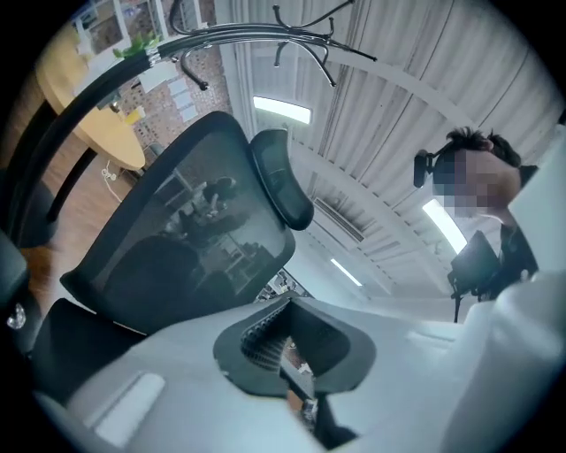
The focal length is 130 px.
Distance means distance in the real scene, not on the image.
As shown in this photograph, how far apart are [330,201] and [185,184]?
285.5cm

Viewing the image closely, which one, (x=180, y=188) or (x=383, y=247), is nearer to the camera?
(x=180, y=188)

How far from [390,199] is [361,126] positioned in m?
1.150

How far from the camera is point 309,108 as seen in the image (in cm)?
118.6

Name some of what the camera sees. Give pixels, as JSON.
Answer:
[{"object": "mesh backrest", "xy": [176, 231]}]

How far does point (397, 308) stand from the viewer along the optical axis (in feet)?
7.472

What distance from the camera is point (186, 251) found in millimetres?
229

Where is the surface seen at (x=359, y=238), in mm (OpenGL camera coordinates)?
(1442, -204, -2442)

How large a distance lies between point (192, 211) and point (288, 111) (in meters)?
1.869

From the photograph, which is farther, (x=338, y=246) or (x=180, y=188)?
(x=338, y=246)

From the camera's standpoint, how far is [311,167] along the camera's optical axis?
7.318ft

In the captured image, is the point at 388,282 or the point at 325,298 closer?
the point at 388,282

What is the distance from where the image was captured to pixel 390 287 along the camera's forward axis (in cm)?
265.7

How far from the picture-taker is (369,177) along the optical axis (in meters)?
1.782

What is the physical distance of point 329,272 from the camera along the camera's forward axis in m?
3.979

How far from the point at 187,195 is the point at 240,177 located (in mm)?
129

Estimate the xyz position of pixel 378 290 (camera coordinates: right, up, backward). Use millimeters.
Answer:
(2559, -1753, -3101)

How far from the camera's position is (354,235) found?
2.475m
